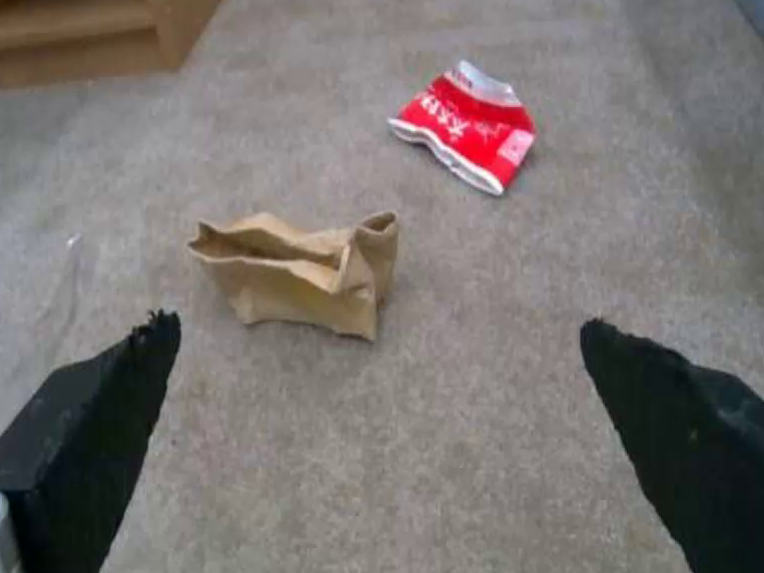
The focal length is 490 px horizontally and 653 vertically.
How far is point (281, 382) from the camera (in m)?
0.417
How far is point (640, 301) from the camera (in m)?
0.404
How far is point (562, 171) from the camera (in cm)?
51.1
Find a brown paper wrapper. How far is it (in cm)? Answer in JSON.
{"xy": [299, 271], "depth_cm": 38.4}
